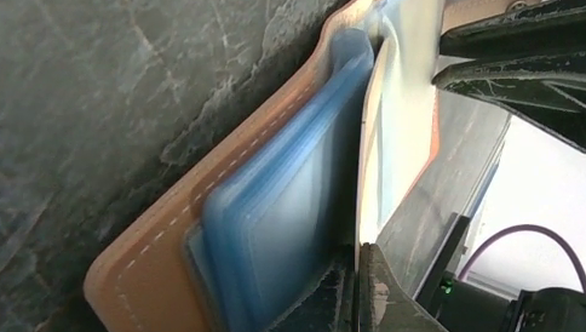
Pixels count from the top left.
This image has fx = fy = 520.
> how far between point (512, 93) and point (144, 110)
(A) 153 millimetres
(B) 265 millimetres
A
> In terms of depth, which comes first from the camera: point (18, 72) or point (147, 170)?
(A) point (147, 170)
(B) point (18, 72)
B
> Estimate the distance from the camera to point (375, 85).
(A) 240 millimetres
(B) 135 millimetres
B
> Is the separation between point (6, 178) and the camera under 100 millimetres?
(A) No
(B) Yes
B
> Give me the range from the camera to point (492, 200).
(A) 710 millimetres
(B) 1352 millimetres
A
